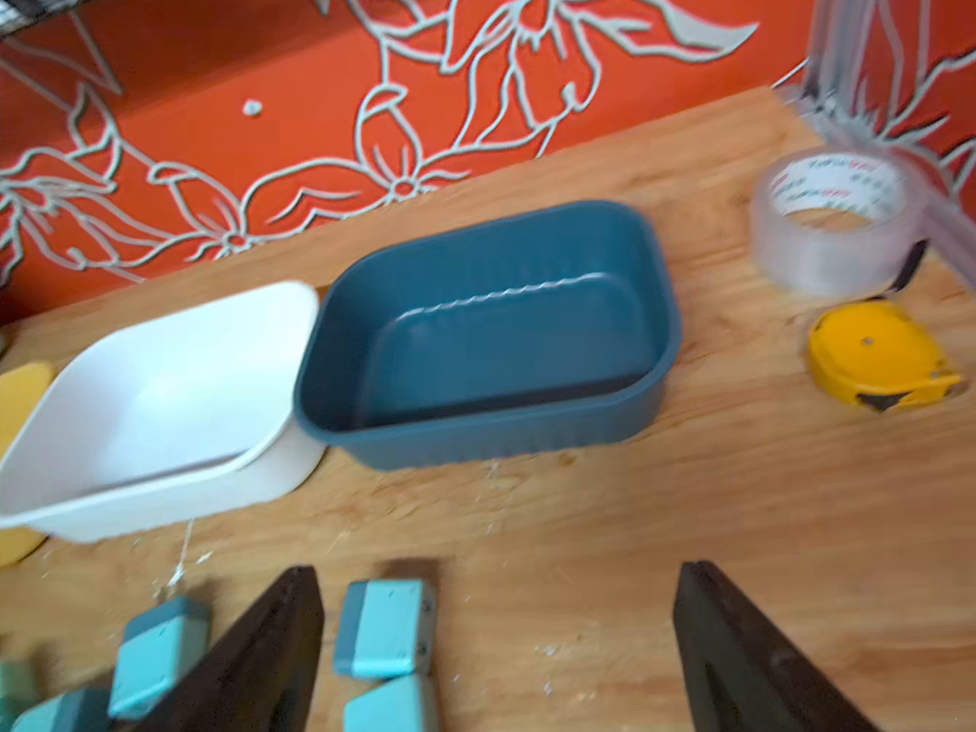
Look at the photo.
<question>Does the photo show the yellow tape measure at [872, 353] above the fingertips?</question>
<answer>yes</answer>
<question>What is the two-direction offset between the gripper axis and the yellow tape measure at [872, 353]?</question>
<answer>right 0.208 meters, down 0.053 meters</answer>
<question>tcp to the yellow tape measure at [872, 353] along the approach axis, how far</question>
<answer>0.172 meters</answer>
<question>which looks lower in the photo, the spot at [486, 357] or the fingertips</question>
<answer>the fingertips</answer>
